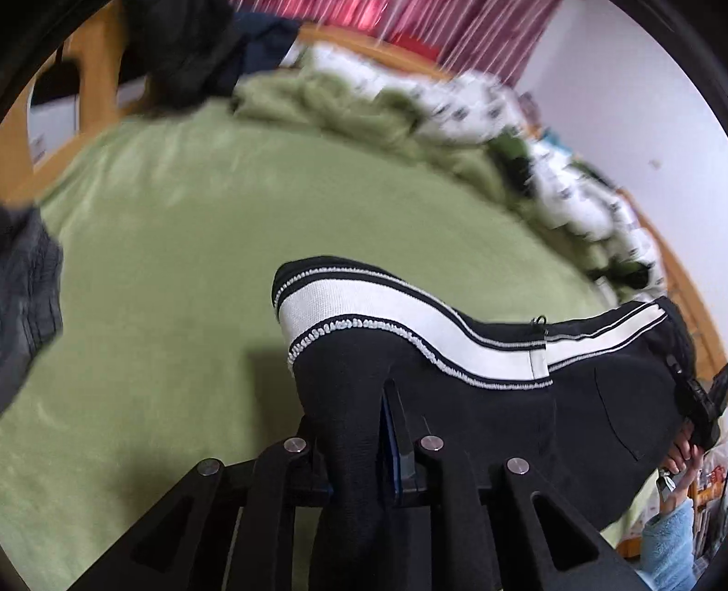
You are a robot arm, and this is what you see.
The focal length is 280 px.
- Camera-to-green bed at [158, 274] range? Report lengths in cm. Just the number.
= 22.0
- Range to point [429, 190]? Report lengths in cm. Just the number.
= 55.7
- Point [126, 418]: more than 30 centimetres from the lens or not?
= no
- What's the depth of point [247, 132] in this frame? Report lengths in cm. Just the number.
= 47.4
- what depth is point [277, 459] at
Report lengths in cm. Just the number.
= 6.9
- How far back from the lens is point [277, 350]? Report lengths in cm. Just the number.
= 22.2
